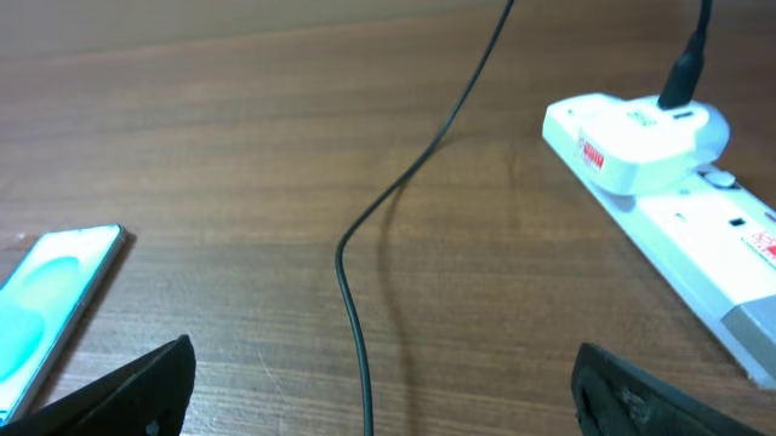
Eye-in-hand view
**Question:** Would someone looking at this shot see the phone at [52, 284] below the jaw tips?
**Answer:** No

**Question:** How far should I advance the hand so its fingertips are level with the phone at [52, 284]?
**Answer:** Roughly 0.139m

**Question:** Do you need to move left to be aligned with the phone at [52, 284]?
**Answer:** Yes

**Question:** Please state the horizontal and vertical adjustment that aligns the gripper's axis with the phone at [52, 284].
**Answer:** Left 0.217m / down 0.074m

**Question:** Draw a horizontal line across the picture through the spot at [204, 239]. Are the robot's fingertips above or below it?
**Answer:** Below

